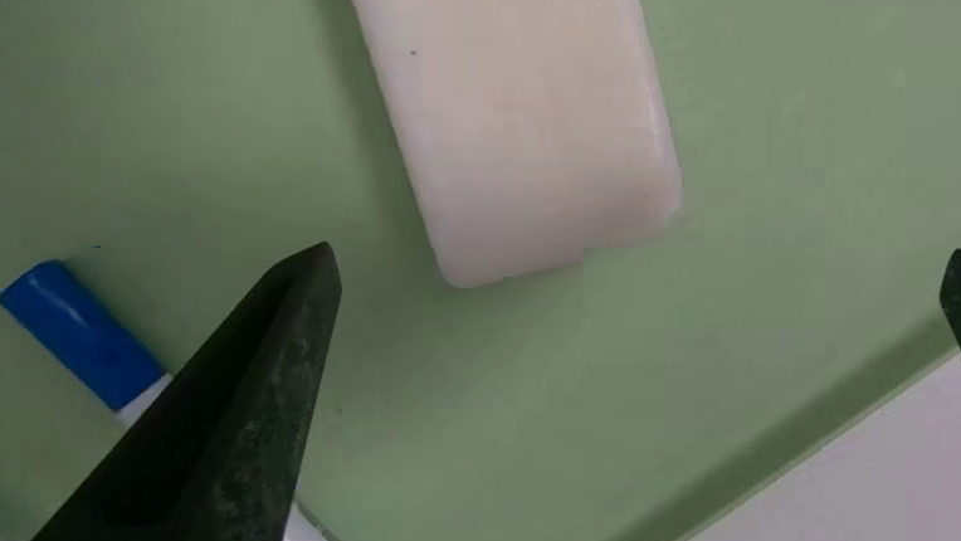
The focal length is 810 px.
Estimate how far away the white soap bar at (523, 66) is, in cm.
17.9
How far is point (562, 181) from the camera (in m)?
0.184
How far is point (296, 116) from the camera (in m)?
0.202
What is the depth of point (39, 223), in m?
0.202
